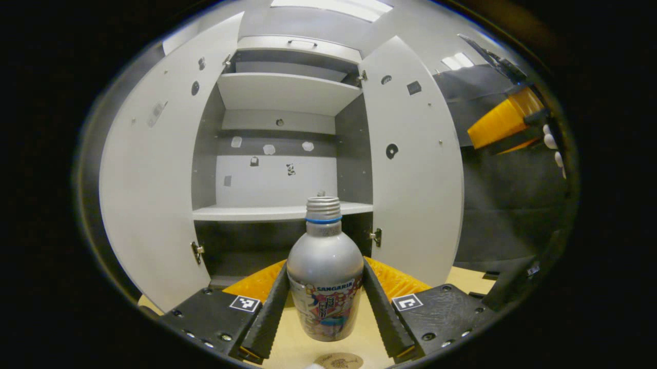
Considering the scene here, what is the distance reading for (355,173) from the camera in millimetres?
550

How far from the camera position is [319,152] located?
2.204ft

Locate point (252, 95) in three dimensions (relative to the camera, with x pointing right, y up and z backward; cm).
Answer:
(-26.6, 36.9, -44.9)

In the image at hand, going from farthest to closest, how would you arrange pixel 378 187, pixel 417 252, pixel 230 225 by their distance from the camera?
pixel 230 225 → pixel 378 187 → pixel 417 252

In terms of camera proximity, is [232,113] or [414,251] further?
[232,113]

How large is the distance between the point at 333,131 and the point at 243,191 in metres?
0.479

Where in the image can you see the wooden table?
(464,279)

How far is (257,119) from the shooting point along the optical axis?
1.867 ft

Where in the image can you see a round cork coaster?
(338, 361)

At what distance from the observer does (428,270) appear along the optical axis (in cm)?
25.0

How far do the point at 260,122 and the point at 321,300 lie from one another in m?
0.674

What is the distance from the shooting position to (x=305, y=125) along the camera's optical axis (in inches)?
25.46

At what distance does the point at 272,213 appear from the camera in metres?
0.350

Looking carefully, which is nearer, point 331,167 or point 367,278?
point 367,278

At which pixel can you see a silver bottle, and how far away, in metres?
(326, 266), 0.093 metres

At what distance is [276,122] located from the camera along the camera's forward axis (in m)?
0.601

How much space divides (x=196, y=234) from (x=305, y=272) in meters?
0.326

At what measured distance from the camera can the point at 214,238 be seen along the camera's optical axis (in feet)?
1.353

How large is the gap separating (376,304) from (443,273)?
0.256 m

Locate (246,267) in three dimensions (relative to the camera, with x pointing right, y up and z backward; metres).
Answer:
(-0.232, -0.263, -0.376)
